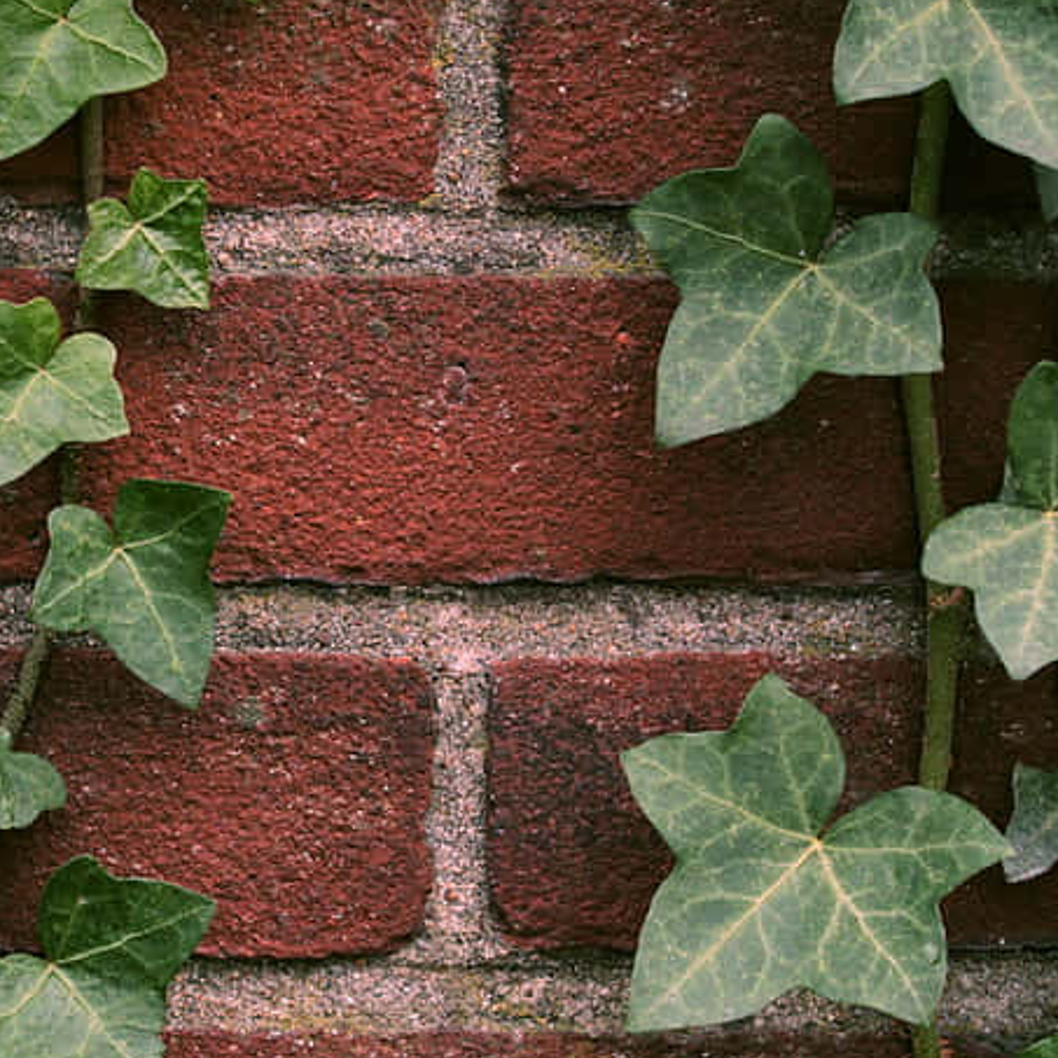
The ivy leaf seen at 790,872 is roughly 0.055 meters across.
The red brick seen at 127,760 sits 0.673 meters from the camera.
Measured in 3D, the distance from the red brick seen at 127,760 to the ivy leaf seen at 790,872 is 0.125 meters.
